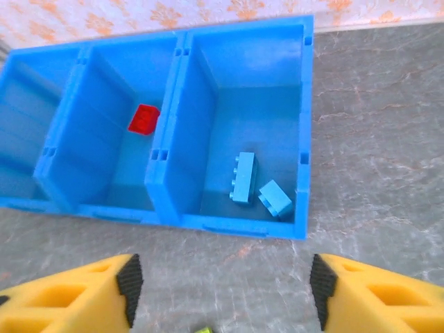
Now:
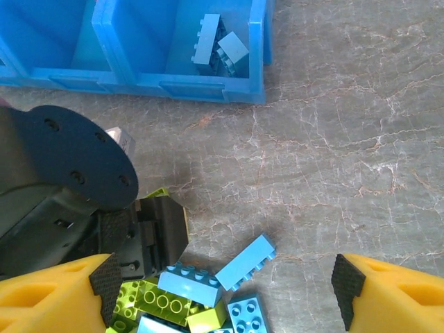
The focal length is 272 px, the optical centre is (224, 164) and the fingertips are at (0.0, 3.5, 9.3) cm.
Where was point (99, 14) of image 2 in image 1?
[151, 174]
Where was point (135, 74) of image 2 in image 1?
[179, 217]
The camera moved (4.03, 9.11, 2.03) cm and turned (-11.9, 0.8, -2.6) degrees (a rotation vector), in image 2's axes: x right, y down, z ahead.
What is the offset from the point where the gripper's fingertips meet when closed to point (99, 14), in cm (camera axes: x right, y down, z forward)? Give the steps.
In image 1: (151, 174)
Lens distortion: small
Without the rotation = (151, 174) rotated by (11.9, -0.8, 2.6) degrees = (147, 113)
Parallax in y = 113 − 14 = 99 px
Pixels from centre = 113 − 164 = -51 px
Depth = (focal length × move down − pixels from centre × move ahead) ÷ parallax = (272 × 9.11 − (-51) × 2.03) ÷ 99 = (2477.92 − (-103.53)) ÷ 99 = 2581.45 ÷ 99 = 26.1 cm
Right of the camera ≈ -12.2 cm
Down from the camera ≈ -14.6 cm
Offset = (right, down, depth) − fingertips = (-12.2, -14.6, 26.1) − (0.0, 3.5, 9.3) = (-12.2, -18.1, 16.8) cm
Between the fingers? no
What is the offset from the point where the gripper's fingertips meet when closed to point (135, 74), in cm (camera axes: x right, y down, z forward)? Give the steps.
In image 1: (179, 217)
Lens distortion: small
Without the rotation = (179, 217) rotated by (11.9, -0.8, 2.6) degrees = (175, 158)
Parallax in y = 158 − 74 = 84 px
Pixels from centre = 158 − 164 = -6 px
Depth = (focal length × move down − pixels from centre × move ahead) ÷ parallax = (272 × 9.11 − (-6) × 2.03) ÷ 84 = (2477.92 − (-12.18)) ÷ 84 = 2490.1 ÷ 84 = 29.6 cm
Right of the camera = (x − centre x) × depth ÷ focal length = (135 − 224) × 29.6 ÷ 272 = -9.7 cm
Down from the camera = (y − centre y) × depth ÷ focal length = (74 − 164) × 29.6 ÷ 272 = -9.8 cm
Offset = (right, down, depth) − fingertips = (-9.7, -9.8, 29.6) − (0.0, 3.5, 9.3) = (-9.7, -13.3, 20.3) cm
Between the fingers? no
